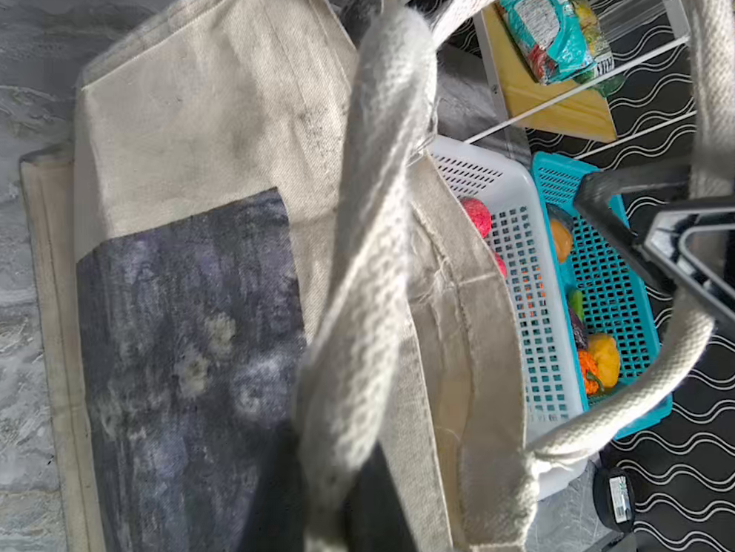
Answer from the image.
[request] Distance between the spot at (727,251) and the spot at (487,193) please
Measure in centimeters.
[reply] 42.5 cm
[request] How far is it from the spot at (627,395) over to the spot at (544,99)? Measure in centimeters.
[reply] 44.3 cm
[request] Give me the depth of the spot at (26,544). Measure in centimeters.
[reply] 32.8 cm
[request] Figure out whether the spot at (544,99) or the spot at (627,395) is nearer the camera.
[reply] The spot at (627,395)
[request] Quick one: depth of the spot at (354,221)? Measure in centimeters.
[reply] 8.6 cm
